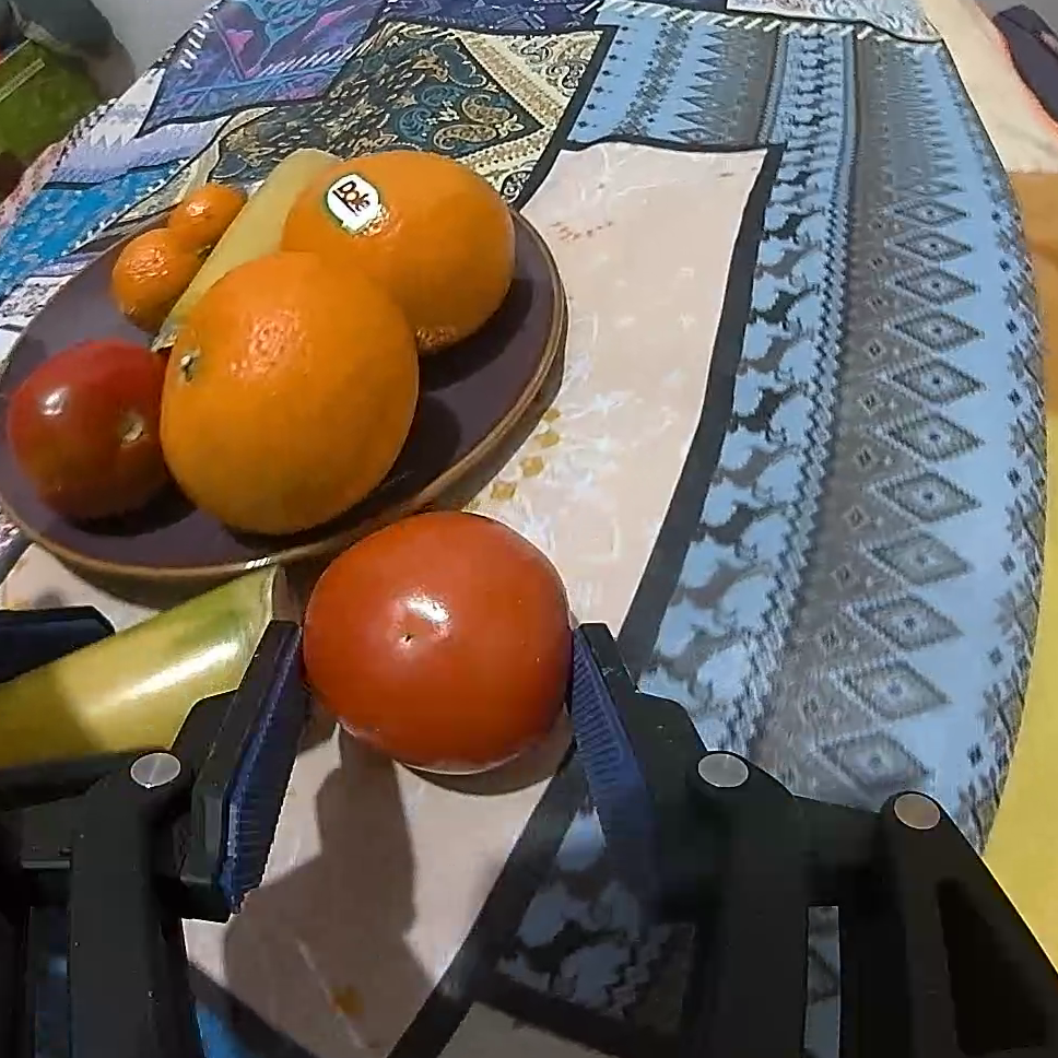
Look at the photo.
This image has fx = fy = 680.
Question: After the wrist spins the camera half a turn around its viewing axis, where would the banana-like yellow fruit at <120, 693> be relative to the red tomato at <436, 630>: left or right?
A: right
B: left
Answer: A

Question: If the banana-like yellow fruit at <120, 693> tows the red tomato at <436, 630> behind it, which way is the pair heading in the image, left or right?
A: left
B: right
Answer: A

